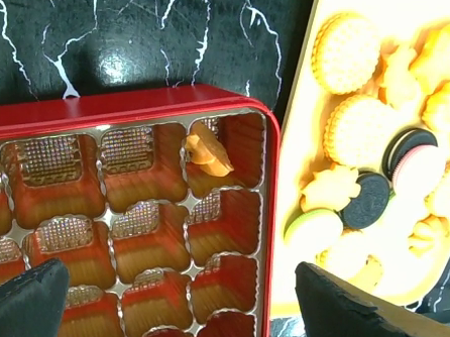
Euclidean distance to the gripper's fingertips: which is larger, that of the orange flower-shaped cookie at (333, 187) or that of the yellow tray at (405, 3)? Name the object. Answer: yellow tray
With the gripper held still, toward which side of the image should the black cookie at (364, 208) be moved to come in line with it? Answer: left
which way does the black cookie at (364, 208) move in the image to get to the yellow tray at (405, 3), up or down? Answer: up
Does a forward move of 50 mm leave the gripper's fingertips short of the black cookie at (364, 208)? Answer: Yep.
